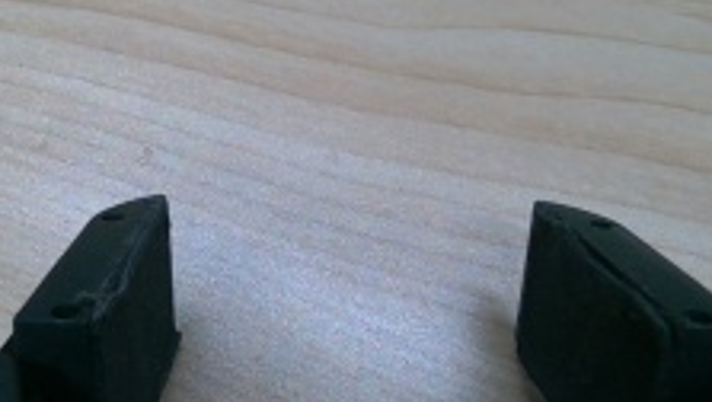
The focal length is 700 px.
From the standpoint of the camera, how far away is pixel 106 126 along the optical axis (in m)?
0.125

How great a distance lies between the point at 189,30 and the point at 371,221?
0.056 metres

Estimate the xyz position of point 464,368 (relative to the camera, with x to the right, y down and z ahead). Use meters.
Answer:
(0.016, 0.026, 0.107)

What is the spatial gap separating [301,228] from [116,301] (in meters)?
0.053

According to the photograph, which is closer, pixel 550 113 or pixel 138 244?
pixel 138 244

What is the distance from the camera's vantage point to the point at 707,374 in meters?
0.070

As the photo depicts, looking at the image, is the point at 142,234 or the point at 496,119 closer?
the point at 142,234

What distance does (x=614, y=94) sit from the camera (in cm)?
13.9

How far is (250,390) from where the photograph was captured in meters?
0.102

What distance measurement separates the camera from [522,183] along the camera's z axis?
12.6 centimetres

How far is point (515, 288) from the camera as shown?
0.115 m

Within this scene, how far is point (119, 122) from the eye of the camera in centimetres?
12.5

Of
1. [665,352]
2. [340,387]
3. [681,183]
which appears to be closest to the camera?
[665,352]

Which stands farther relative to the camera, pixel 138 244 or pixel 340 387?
pixel 340 387

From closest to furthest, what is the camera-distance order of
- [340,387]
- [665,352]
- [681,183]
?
[665,352], [340,387], [681,183]

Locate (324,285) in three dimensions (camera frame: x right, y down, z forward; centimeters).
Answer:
(-0.5, 1.4, 11.2)

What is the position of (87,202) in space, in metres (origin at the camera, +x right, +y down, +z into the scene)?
(-0.046, 0.000, 0.116)

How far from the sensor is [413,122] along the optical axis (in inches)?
5.16

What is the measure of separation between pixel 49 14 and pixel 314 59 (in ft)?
0.181

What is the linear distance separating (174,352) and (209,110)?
48 mm

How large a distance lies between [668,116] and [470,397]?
0.070 metres

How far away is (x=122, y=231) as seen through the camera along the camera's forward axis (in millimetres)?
79
